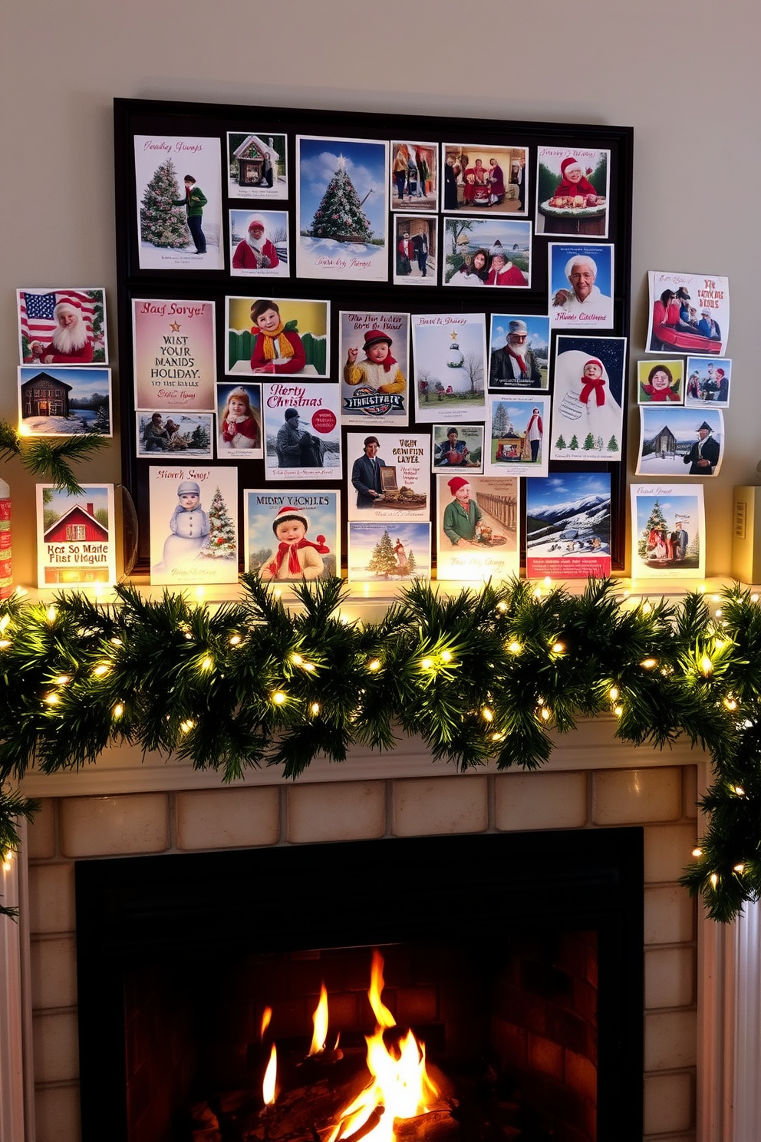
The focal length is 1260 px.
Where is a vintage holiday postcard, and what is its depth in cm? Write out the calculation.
Position in the image: (341, 208)
Endpoints: (337, 138), (346, 280)
Apparent size = sqrt((346 - 337)^2 + (280 - 138)^2) = 142 px
Real size ≈ 17.5 cm
Depth = focal length * real size / apparent size = 1260 * 17.5 / 142 = 155.3 cm
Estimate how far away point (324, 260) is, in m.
1.557
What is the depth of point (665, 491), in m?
1.635
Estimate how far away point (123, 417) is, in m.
1.538
